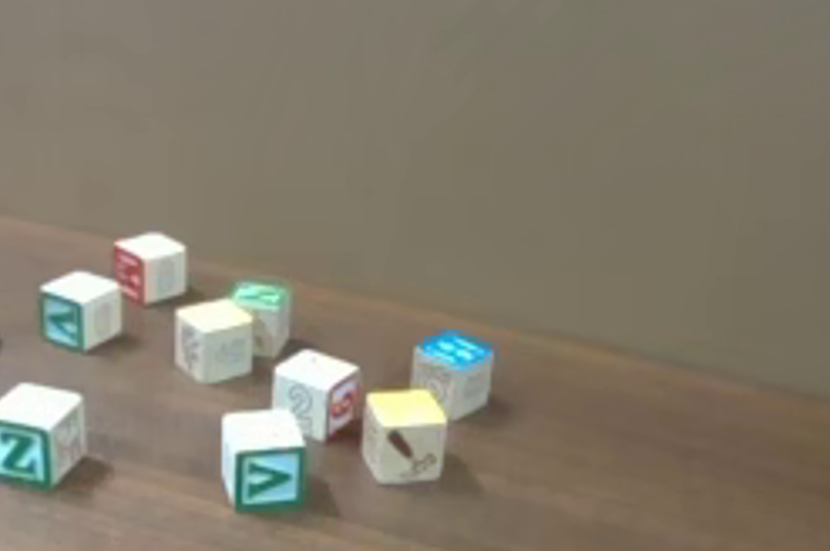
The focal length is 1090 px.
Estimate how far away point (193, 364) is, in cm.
54.8
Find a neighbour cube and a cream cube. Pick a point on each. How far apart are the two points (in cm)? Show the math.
Neighbour cube: at (314, 377), depth ~ 50.2 cm
Cream cube: at (38, 414), depth ~ 44.6 cm
Gap across the image ~ 10.8 cm
Depth gap = 50.2 - 44.6 = 5.6 cm
Total distance = sqrt(gap across the image**2 + depth gap**2) = sqrt(10.8**2 + 5.6**2) = 12.2 cm
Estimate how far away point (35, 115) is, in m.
0.701
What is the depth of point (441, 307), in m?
0.662
